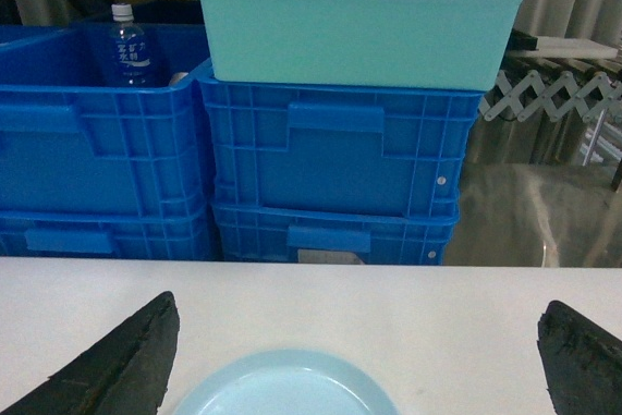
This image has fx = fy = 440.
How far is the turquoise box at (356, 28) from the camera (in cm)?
44.0
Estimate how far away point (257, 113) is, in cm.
49.2
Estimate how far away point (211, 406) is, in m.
0.37
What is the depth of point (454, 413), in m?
0.36
